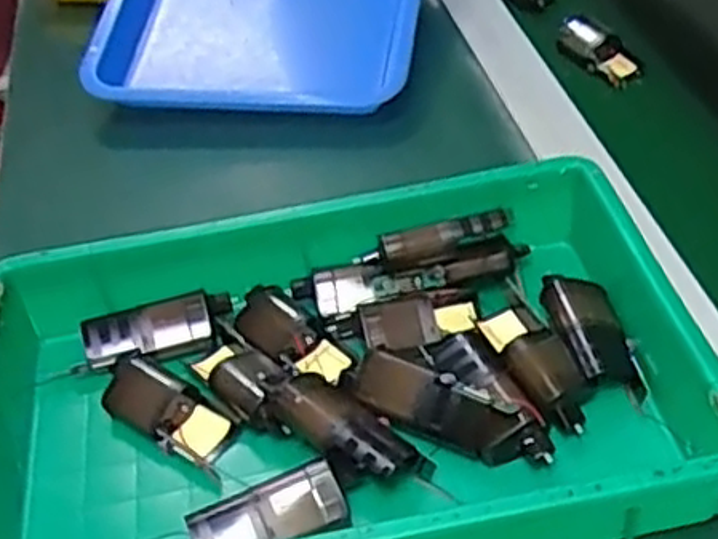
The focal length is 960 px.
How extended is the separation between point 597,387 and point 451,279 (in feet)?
0.37

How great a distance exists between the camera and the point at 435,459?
49.8cm

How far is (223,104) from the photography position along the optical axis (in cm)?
79.8

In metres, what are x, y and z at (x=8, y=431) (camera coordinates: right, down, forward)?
(-0.195, 0.090, 0.535)

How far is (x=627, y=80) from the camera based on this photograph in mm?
798

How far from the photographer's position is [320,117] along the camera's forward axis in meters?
0.78

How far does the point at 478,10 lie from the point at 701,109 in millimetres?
275

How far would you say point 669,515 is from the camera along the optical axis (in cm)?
44.7

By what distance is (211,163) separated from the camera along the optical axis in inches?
30.53

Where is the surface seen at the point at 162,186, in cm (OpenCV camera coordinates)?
(-16.0, -6.7, 79.0)

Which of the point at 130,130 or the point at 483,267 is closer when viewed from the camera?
the point at 483,267

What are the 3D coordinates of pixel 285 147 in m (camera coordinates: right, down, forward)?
(-0.058, -0.096, 0.768)

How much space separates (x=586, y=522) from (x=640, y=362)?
137mm

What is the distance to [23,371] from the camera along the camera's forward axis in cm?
55.9

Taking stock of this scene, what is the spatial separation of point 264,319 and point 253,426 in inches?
2.98

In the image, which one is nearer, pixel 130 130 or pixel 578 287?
pixel 578 287

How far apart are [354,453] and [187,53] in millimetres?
500

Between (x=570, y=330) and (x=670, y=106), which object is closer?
(x=570, y=330)

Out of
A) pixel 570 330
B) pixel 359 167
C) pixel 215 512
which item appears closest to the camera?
pixel 215 512

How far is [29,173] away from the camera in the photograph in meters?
0.89

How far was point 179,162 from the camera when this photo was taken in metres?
0.78

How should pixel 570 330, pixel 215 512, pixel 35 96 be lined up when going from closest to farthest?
pixel 215 512
pixel 570 330
pixel 35 96

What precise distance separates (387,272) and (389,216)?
37 mm
